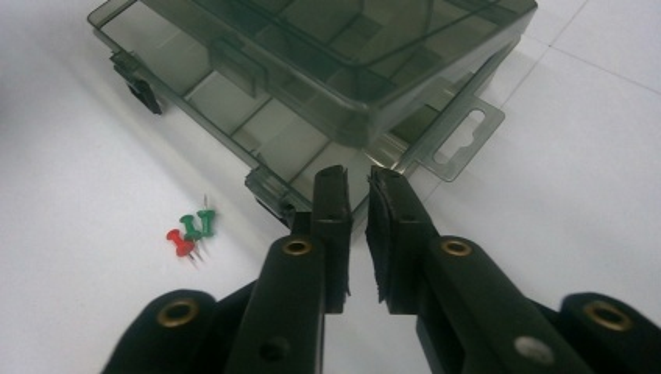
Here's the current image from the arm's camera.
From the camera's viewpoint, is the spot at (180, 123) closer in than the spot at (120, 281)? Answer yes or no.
No
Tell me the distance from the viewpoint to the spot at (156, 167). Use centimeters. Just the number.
19.4
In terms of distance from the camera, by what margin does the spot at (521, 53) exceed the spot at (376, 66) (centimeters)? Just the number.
4.3
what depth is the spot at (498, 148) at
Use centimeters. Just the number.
17.3
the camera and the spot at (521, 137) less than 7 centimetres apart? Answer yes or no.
No
